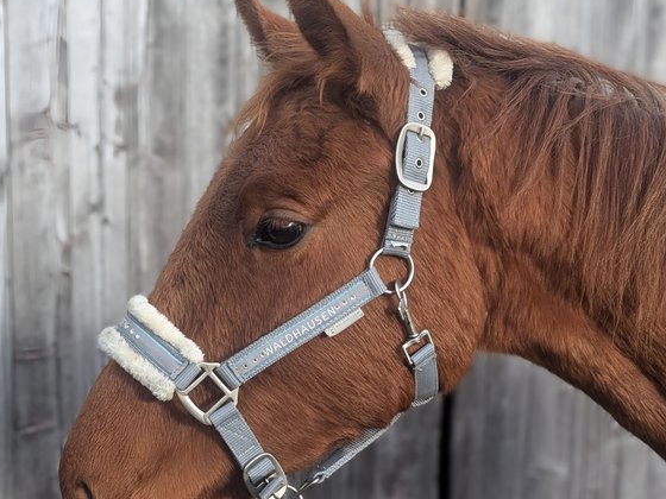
Measured from the camera, the chestnut horse at x=316, y=221 is 89.4 centimeters away.
Along the camera's viewing axis, the spot at pixel x=533, y=442 is 162.3 centimeters out.
As the crow flies, the chestnut horse at x=316, y=221 to the spot at pixel x=320, y=417 is 17.5 centimeters.
